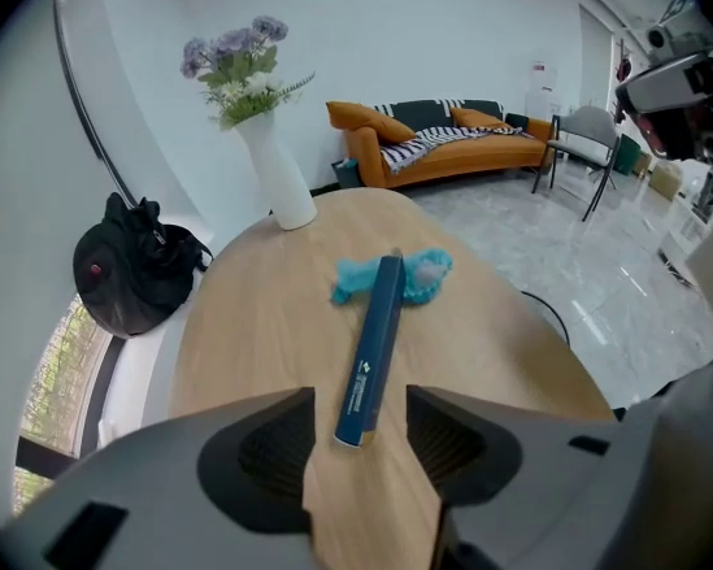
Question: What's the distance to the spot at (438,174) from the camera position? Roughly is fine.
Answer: about 116 cm

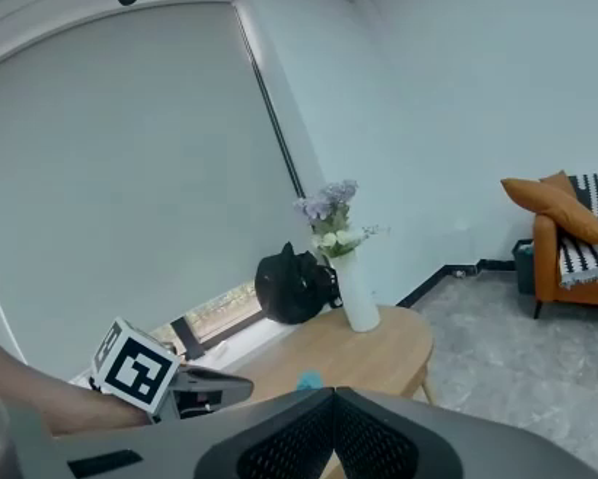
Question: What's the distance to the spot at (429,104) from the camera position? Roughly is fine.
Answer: about 136 cm

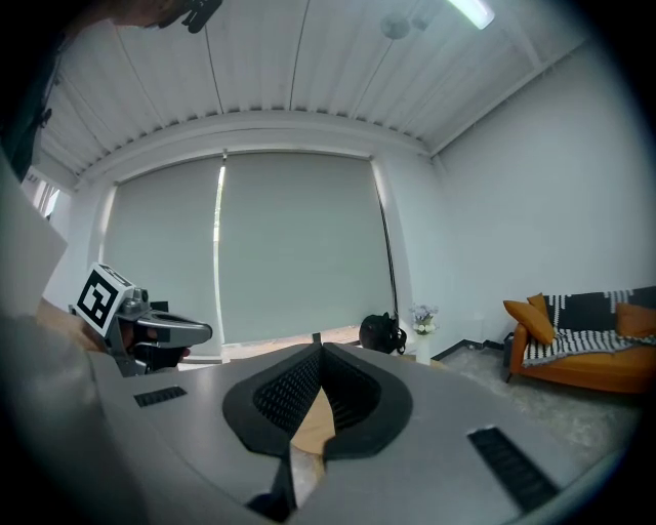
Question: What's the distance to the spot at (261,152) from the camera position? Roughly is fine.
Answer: about 136 cm

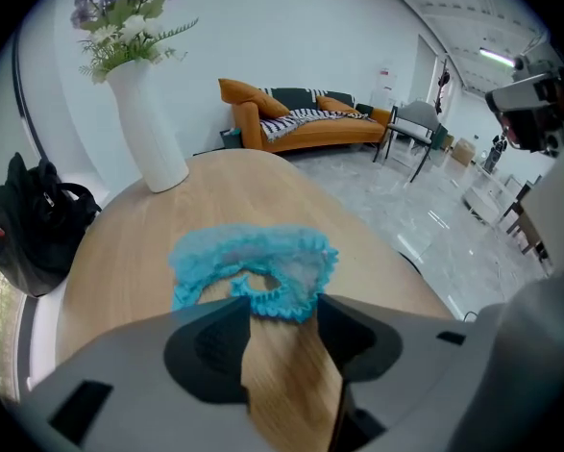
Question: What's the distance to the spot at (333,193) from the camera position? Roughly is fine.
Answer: about 96 cm

